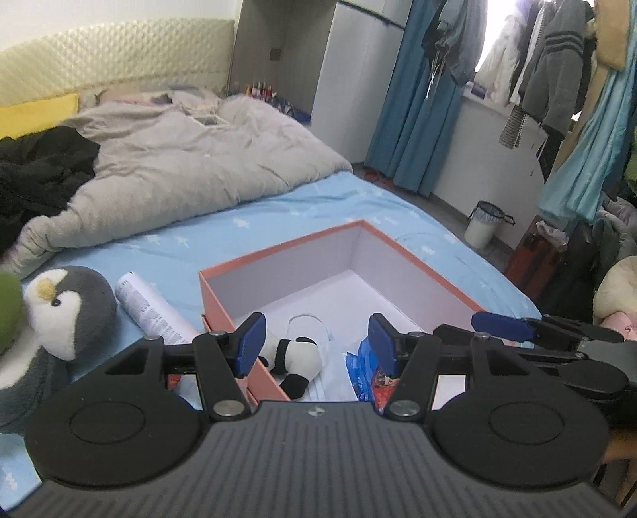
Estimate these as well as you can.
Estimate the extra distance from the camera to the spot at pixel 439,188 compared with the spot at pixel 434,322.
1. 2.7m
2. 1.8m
2
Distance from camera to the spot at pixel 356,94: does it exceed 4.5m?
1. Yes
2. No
2
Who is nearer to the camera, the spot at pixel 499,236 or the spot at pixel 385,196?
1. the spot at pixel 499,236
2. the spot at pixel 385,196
2
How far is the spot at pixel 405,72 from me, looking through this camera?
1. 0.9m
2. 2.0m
2
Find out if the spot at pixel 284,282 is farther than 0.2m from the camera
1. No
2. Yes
2
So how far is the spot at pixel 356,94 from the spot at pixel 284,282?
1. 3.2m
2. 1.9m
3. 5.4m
2
